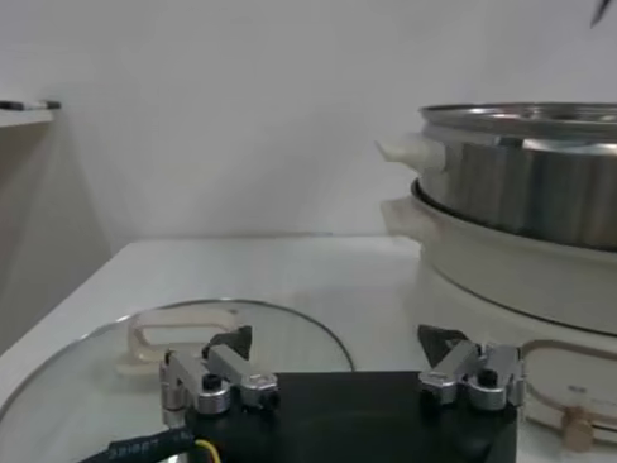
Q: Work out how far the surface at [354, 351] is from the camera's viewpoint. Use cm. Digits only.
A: 39.8
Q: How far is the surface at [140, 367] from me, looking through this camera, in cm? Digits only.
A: 33.6
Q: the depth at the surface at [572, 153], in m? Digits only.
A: 0.235
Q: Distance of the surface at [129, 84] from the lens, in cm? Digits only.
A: 61.9
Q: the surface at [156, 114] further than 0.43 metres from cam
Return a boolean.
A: true
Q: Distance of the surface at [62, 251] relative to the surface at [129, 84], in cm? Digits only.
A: 30.2
